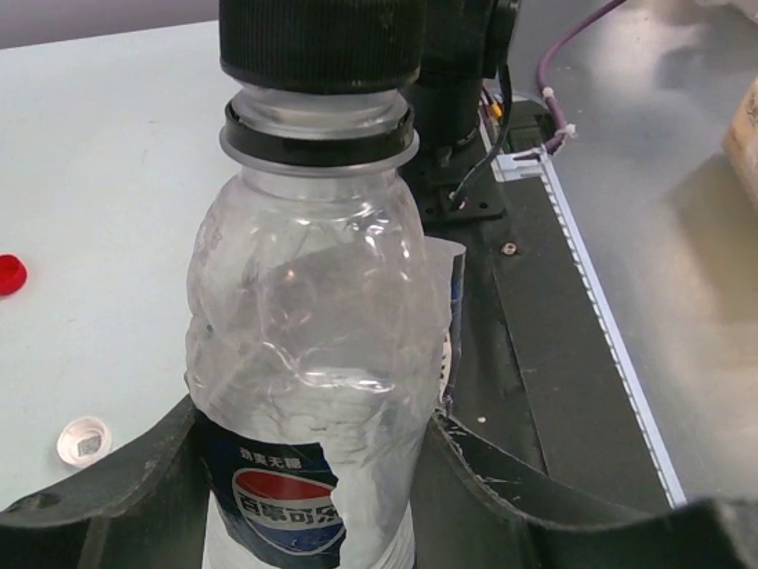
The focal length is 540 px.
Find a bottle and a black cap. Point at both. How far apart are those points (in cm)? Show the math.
Bottle: pixel (318, 330), depth ≈ 9.0 cm
Black cap: pixel (314, 47), depth ≈ 7.2 cm
Offset across the image ≈ 3.8 cm
Depth offset = 9.0 - 7.2 = 1.8 cm
Straight-line distance = sqrt(offset across the image^2 + depth offset^2) = sqrt(3.8^2 + 1.8^2) = 4.2 cm
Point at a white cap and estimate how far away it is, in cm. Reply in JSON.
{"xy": [84, 441], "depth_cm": 33.7}
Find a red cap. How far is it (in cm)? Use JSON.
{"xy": [2, 276], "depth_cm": 40.5}
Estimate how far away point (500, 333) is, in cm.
34.7
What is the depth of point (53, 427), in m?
0.346
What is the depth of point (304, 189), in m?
0.085
